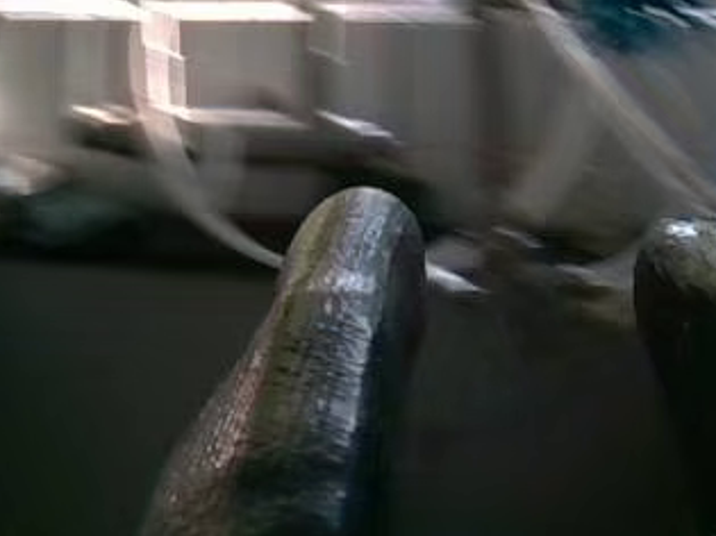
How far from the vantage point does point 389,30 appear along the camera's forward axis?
493mm

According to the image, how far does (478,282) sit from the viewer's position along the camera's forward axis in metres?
0.369

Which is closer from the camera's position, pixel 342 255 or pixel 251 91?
pixel 342 255

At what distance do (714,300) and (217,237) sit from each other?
45.6 cm

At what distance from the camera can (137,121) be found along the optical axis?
0.501 meters

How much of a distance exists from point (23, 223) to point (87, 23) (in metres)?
0.121

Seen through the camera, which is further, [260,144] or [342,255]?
[260,144]

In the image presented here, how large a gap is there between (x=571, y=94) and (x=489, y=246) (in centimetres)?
13.8

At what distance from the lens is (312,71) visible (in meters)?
0.487

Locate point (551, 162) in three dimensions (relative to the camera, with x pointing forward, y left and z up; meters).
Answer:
(0.488, -0.106, 0.057)

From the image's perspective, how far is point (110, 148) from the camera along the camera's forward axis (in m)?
0.523

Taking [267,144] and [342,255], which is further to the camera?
[267,144]

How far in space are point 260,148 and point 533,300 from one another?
20.2 centimetres

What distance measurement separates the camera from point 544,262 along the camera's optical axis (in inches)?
14.50

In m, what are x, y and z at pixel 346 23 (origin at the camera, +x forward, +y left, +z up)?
(0.494, 0.005, 0.134)

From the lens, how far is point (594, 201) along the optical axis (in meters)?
0.493

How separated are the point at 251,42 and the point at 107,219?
13.3cm

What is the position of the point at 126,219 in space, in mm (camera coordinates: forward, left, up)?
(540, 135, 29)

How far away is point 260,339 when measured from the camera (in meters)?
0.073

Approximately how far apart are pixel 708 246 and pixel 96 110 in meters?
0.478

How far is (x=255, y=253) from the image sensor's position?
1.617 ft
